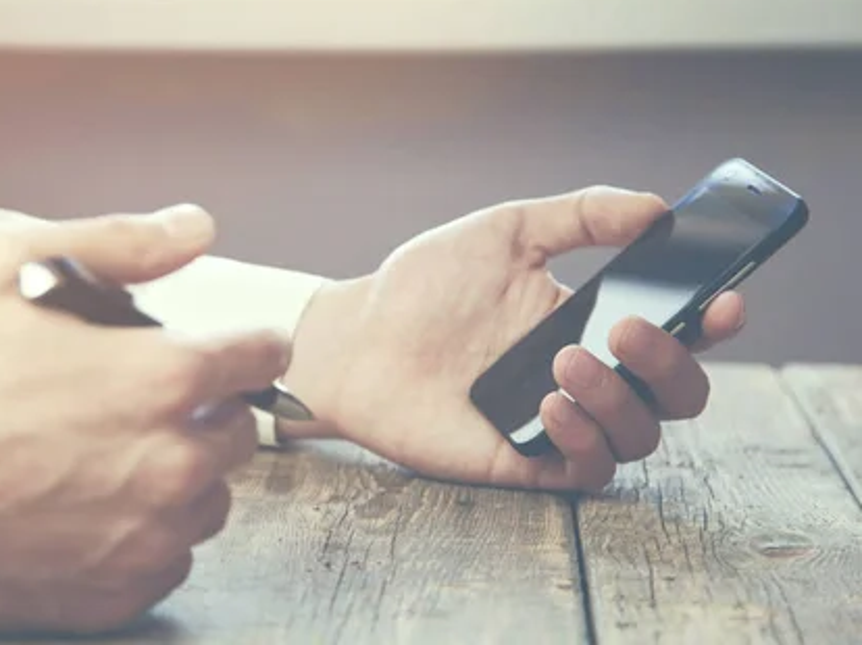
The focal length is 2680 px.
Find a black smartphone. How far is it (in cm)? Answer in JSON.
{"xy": [646, 288], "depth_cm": 87.4}
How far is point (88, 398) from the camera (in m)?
0.678
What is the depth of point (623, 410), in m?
0.843
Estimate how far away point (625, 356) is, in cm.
83.2
